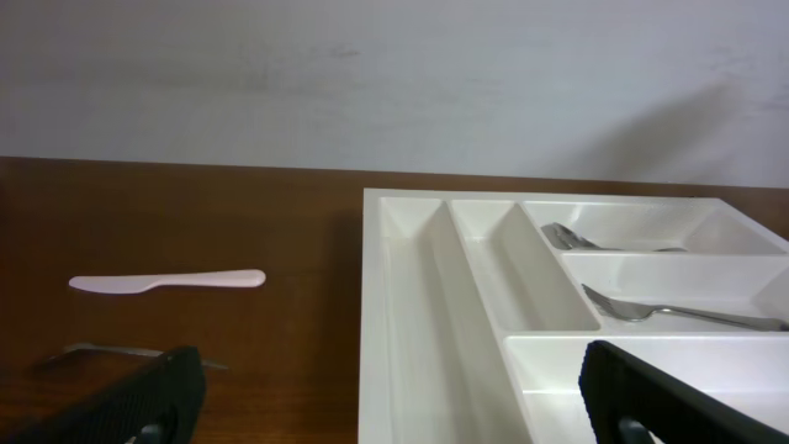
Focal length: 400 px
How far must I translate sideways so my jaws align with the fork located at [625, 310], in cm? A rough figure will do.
right 22 centimeters
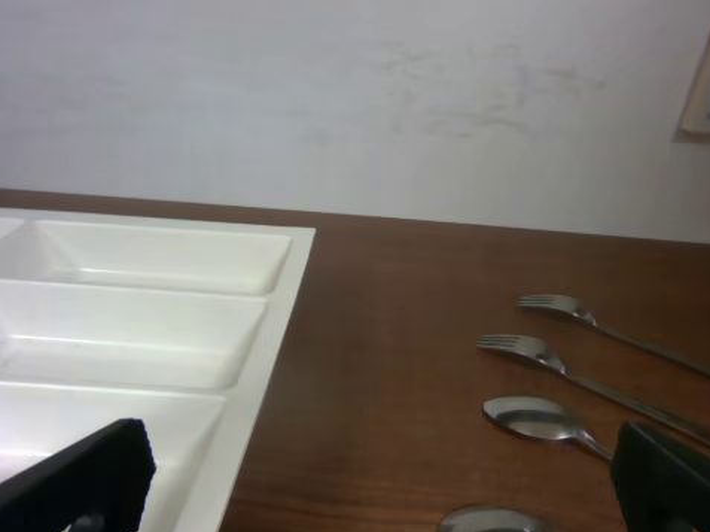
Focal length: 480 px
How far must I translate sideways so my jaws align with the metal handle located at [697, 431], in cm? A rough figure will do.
right 22 centimeters
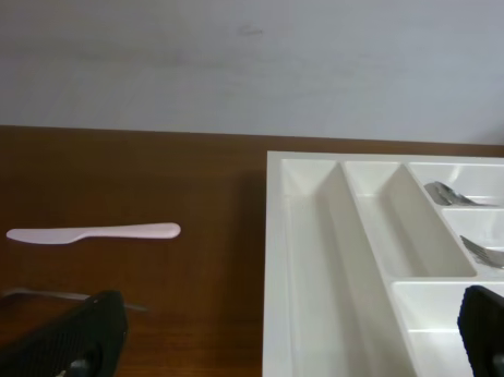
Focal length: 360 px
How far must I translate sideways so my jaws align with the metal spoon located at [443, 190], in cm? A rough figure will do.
right 19 centimeters
